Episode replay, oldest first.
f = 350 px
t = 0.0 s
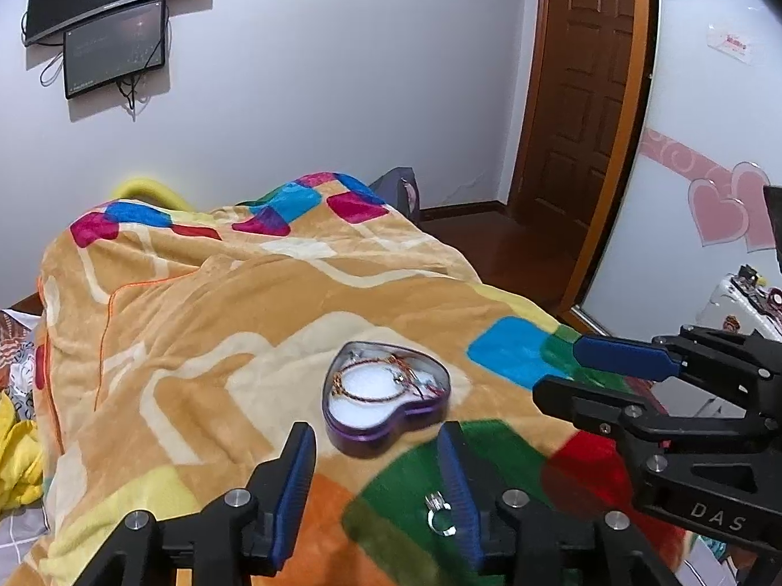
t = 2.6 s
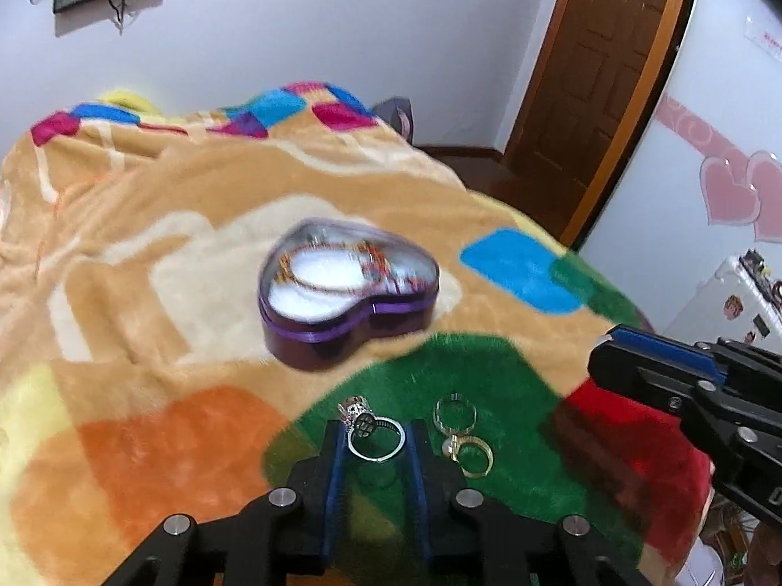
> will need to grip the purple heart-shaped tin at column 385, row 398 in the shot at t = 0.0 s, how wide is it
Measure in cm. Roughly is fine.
10 cm
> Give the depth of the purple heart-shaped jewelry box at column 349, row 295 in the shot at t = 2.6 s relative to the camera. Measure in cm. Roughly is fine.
18 cm
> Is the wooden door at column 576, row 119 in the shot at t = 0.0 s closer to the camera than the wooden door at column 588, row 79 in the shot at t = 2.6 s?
no
